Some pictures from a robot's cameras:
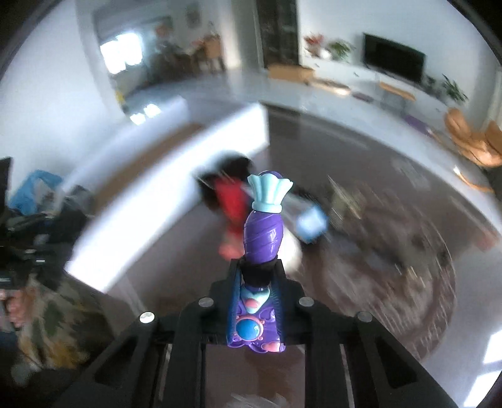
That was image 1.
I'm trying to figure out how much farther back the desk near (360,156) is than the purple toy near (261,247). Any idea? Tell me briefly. Looks like 12.0 inches.
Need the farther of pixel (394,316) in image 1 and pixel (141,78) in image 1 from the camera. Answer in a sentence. Pixel (141,78) in image 1 sits farther back.
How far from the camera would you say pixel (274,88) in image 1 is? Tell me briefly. Somewhere near 88.2 inches.
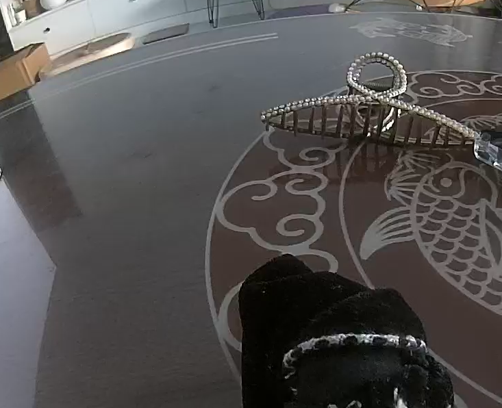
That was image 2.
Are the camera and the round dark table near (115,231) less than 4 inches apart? No
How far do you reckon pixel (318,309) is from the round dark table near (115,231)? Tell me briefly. Close to 5.0 inches.
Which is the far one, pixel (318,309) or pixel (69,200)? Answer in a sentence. Pixel (69,200) is more distant.
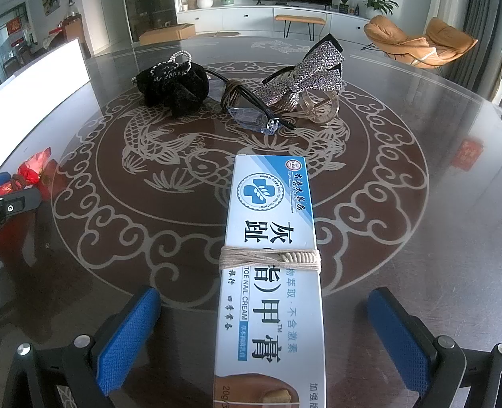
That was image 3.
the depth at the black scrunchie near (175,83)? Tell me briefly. Somewhere near 8.1 inches.
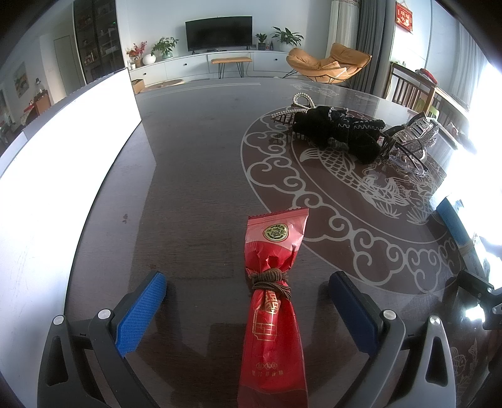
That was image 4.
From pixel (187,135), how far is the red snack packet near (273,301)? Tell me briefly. 8.3 inches
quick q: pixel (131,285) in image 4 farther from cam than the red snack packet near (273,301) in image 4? Yes
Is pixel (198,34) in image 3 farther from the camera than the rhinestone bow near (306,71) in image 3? Yes
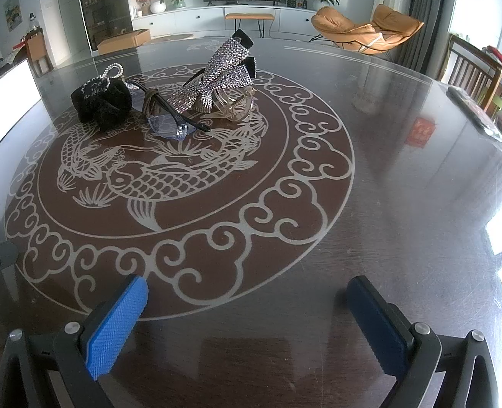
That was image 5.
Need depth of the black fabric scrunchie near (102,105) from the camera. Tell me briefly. 7.2 inches from the camera.
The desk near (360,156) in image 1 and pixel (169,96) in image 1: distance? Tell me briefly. ~132.7 inches
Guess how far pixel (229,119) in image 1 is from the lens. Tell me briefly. Depth: 13.8 inches.
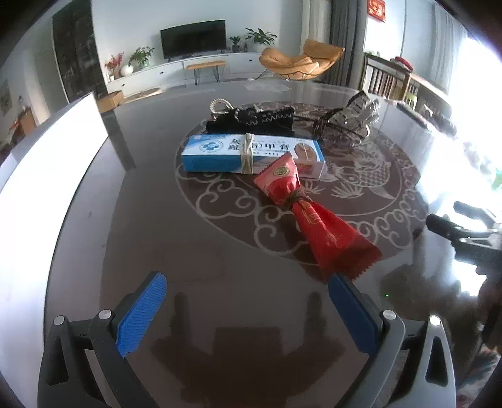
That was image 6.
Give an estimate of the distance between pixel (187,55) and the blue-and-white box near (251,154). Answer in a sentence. The distance is about 117.3 inches.
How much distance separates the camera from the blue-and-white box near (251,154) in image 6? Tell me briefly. 6.8 inches, roughly.
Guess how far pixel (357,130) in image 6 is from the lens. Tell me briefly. Roughly 8.7 inches from the viewpoint.
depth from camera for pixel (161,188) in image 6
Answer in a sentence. It's roughly 7.2 inches from the lens.
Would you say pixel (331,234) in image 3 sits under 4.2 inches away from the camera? No
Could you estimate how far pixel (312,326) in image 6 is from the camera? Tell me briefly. About 4.2 inches.
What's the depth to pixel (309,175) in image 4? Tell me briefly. About 6.7 inches from the camera.
